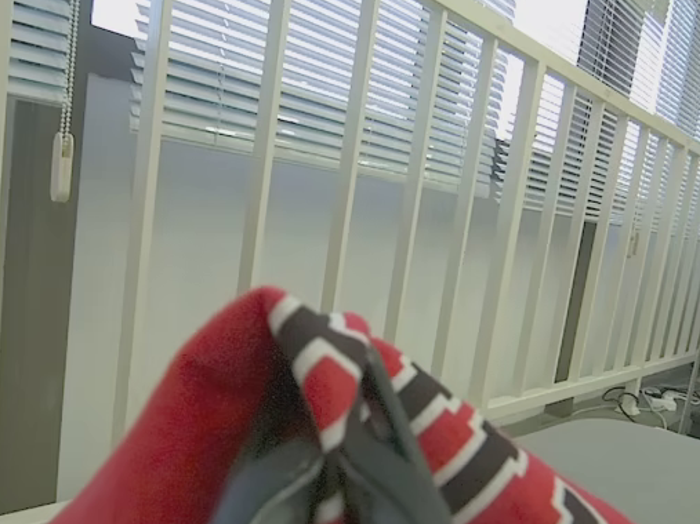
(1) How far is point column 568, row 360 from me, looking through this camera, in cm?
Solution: 212.3
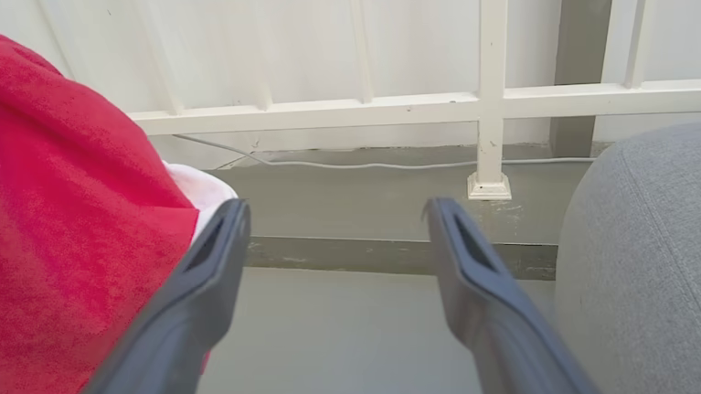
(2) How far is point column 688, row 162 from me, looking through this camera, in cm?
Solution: 37.1
